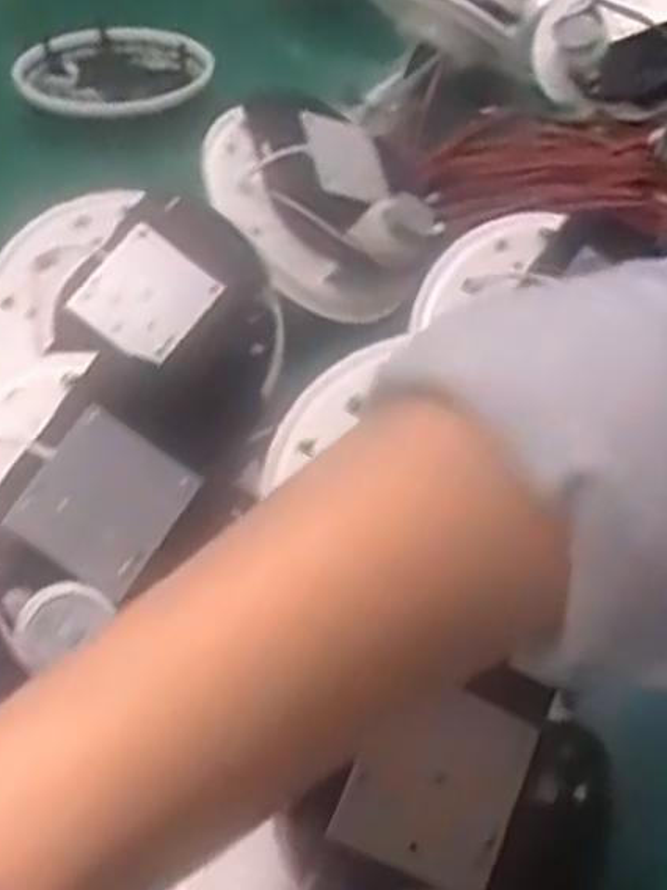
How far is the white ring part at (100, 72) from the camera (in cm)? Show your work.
Opposite edges: (10, 72), (213, 72)
True size ≈ 14.1 cm
Size in pixels = 213 - 10 = 203 px
Focal length ≈ 1070 px
Depth = focal length × true size / size in pixels = 1070 × 14.1 / 203 = 74.3 cm
